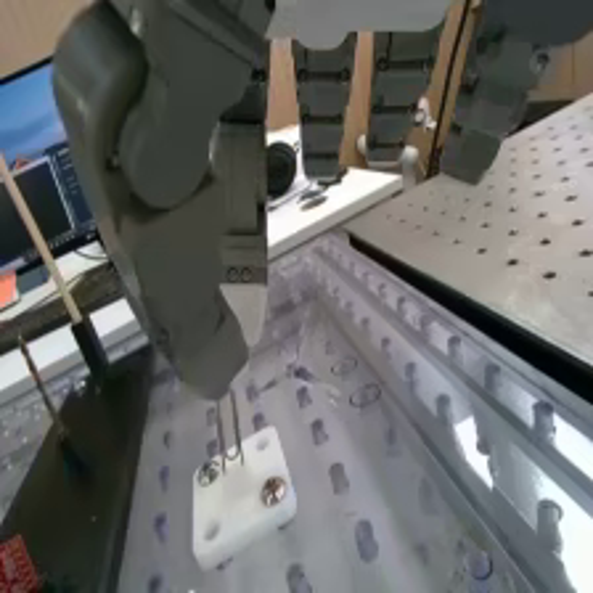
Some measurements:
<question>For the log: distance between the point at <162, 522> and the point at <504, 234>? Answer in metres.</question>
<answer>0.238 m</answer>
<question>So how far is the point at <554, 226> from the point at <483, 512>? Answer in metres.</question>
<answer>0.175 m</answer>
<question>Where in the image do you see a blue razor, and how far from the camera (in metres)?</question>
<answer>Blue razor not visible</answer>
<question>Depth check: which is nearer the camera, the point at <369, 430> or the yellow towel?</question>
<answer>Not in this picture</answer>
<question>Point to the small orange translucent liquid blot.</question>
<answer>Not in this picture</answer>
